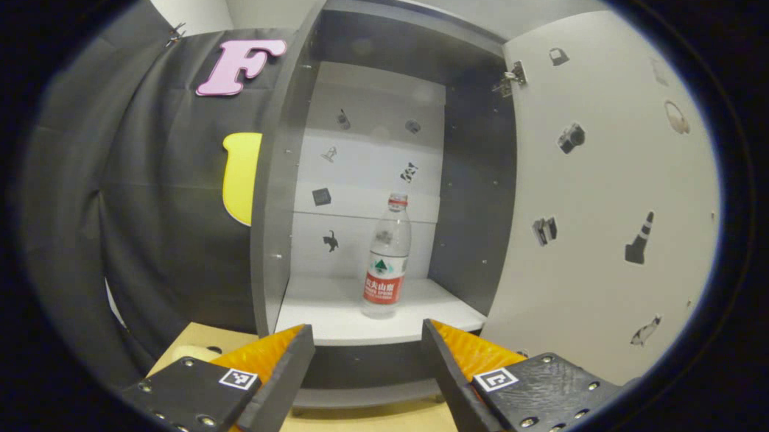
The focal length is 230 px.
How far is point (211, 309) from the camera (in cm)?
59.4
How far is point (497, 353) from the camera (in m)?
0.088
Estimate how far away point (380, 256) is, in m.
0.363
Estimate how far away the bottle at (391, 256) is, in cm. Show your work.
Actual size ~ 6.0 cm
Opposite edges: (370, 252), (407, 259)
Size in the image = sqrt((407 - 370)**2 + (259 - 252)**2) = 38 px
Depth = focal length * actual size / size in the image = 230 * 6.0 / 38 = 36.3 cm
